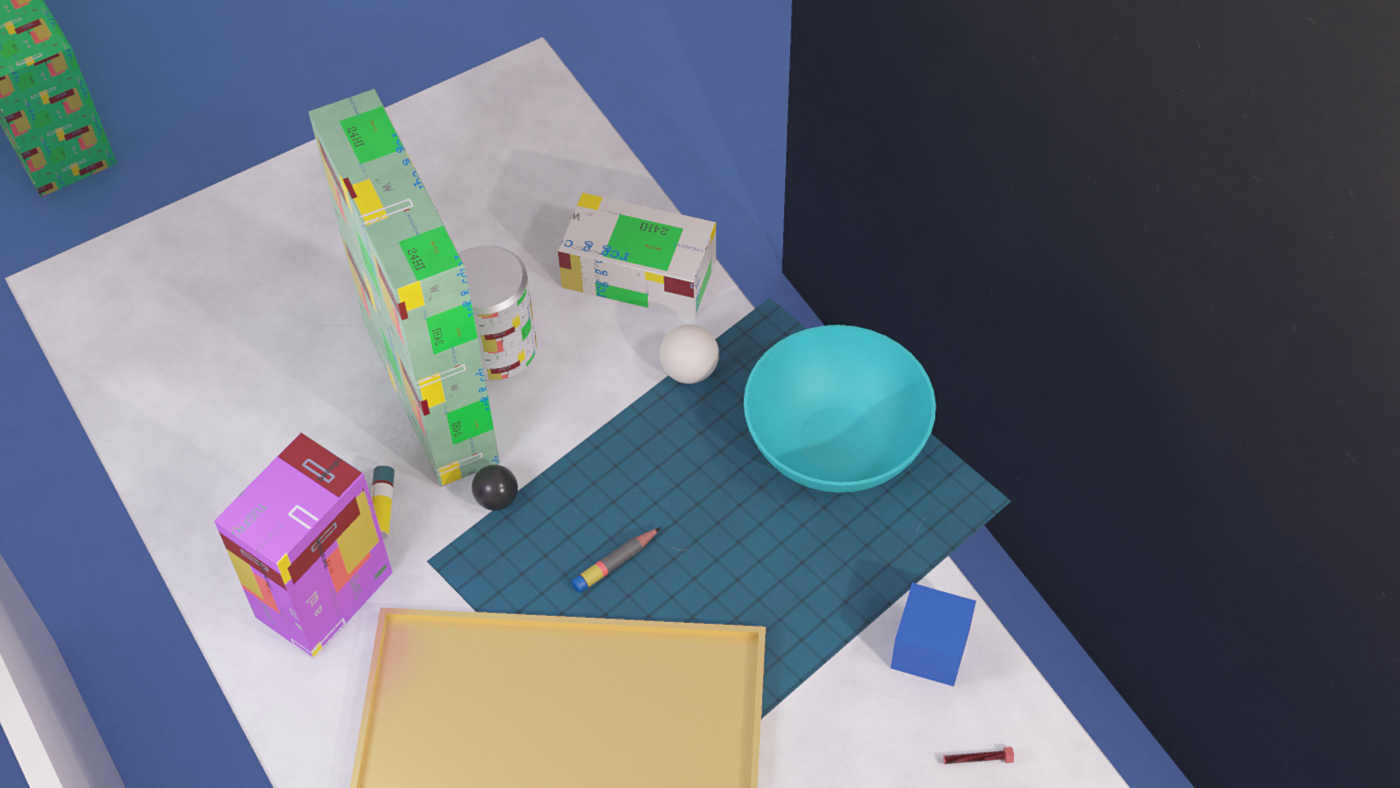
From the bowl at (839, 407), how far is the battery at (383, 496)? In m, please. Just the number.
=> 0.41
Please compare pixel (83, 57) and the bowl at (839, 407) and say which is nearer to the camera.
=> bowl at (839, 407)
How far from the camera would you say the battery at (383, 496) is? In m, please. Just the number.
=> 1.72
Estimate the camera's range to the box at (306, 544). In m, please. Just the number.
=> 1.54
From the camera, how far is the ball at (689, 353)? In m, please. Just the number.
=> 1.76
Length of the straight line joining pixel (1059, 336) and pixel (400, 159)? In m, please. Just the number.
=> 0.77
Taking depth into account, what's the distance between the ball at (689, 353) and the box at (306, 544)? In m, please. Just the number.
=> 0.39
